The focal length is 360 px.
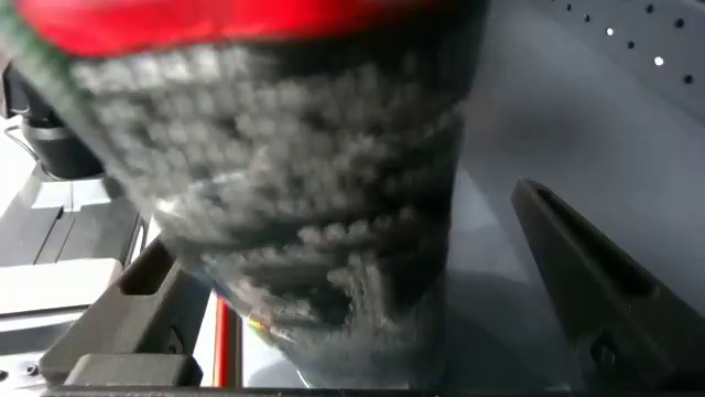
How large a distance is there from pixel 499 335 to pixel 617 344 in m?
0.10

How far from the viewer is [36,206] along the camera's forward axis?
39.3 cm

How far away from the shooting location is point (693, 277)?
0.565 feet

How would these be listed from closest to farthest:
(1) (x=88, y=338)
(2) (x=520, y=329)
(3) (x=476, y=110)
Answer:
(1) (x=88, y=338)
(2) (x=520, y=329)
(3) (x=476, y=110)

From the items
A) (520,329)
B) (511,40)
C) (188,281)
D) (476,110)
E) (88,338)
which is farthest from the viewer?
(511,40)

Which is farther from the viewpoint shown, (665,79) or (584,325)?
(665,79)

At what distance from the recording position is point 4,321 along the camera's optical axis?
1.013 ft

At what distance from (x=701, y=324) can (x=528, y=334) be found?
0.336 ft

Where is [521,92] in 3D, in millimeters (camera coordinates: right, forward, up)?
(134, 282, 83)

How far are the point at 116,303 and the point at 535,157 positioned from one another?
9.42 inches

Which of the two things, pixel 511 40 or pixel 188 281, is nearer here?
pixel 188 281

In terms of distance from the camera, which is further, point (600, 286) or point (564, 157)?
point (564, 157)

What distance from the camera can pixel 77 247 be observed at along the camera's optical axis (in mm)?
364

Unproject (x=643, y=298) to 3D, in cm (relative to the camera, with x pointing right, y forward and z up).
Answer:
(6.1, 7.5, -2.1)

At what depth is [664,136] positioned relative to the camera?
0.24m

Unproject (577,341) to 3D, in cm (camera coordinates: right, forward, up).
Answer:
(5.5, 8.7, -3.5)

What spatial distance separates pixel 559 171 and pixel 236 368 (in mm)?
215

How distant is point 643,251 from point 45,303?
451mm

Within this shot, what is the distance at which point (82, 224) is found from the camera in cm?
38.5

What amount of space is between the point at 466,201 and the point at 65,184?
0.45 metres

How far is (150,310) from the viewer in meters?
0.07

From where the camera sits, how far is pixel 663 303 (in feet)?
0.24

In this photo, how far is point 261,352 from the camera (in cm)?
16.6
